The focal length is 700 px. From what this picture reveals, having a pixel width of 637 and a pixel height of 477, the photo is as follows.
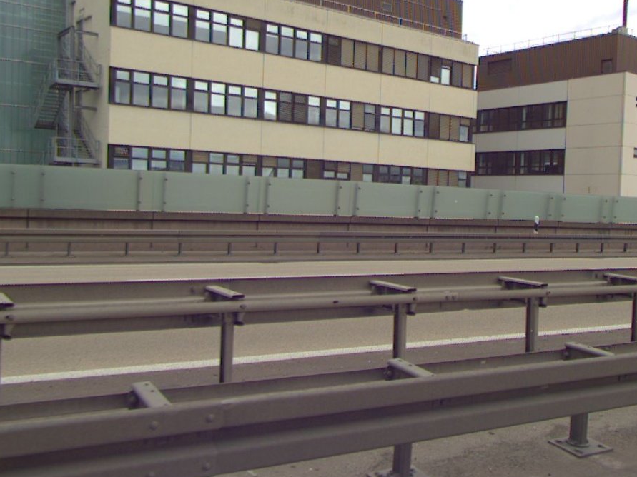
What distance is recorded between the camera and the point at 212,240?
19459 mm

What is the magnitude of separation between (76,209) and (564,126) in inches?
2049

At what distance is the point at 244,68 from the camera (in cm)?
4516

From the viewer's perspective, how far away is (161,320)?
4721 mm

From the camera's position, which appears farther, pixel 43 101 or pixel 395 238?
pixel 43 101

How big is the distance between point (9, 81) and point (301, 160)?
19.1 meters

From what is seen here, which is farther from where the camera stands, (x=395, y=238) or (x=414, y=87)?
(x=414, y=87)

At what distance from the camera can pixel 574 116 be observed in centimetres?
6007

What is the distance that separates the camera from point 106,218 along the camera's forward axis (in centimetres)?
1811

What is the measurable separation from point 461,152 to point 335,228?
39565mm

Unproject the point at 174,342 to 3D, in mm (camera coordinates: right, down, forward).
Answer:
(-1306, 908, 6488)

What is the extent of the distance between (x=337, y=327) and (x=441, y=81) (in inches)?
1988

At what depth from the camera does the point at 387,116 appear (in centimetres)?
5714

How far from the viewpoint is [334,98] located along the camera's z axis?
49.7 m

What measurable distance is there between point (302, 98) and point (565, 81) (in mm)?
26430

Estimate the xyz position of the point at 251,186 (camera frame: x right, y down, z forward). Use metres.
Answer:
(-1.86, -1.40, 19.82)

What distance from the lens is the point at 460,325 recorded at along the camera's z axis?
7694 mm

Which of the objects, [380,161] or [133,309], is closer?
[133,309]

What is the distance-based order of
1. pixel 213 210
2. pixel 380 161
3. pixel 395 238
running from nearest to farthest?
1. pixel 213 210
2. pixel 395 238
3. pixel 380 161

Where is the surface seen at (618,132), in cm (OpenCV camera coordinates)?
(2459, -839, 5672)

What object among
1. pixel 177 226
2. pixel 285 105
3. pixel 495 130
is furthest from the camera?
pixel 495 130

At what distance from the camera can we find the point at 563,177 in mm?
61051

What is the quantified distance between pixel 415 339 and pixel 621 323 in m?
2.56
